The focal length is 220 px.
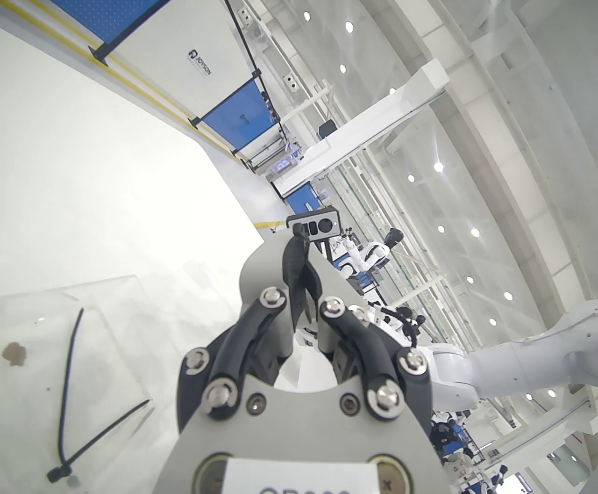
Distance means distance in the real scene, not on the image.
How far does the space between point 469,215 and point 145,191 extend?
18.544 ft

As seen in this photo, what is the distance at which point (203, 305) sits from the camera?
0.280 meters

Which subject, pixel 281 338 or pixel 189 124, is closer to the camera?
pixel 281 338

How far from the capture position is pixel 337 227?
0.271 m

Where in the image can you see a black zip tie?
(65,398)

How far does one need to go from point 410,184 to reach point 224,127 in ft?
14.415

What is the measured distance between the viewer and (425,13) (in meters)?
2.978

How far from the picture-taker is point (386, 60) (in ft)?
12.804

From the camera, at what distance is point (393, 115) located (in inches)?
153.83

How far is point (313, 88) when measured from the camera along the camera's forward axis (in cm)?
526.9

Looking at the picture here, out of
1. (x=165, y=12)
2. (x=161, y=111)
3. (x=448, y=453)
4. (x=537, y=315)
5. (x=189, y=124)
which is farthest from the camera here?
(x=537, y=315)

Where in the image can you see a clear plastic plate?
(112, 295)

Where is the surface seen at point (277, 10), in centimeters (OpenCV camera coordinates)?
(-64.2, -547.2, 481.5)

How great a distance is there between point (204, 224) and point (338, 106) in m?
6.011

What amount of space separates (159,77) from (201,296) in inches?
117.39

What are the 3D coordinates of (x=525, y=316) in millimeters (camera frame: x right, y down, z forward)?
(4833, 1515, 4555)

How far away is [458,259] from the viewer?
542.1 centimetres

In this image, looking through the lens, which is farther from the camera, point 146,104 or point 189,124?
point 189,124

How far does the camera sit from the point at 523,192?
340.2 centimetres
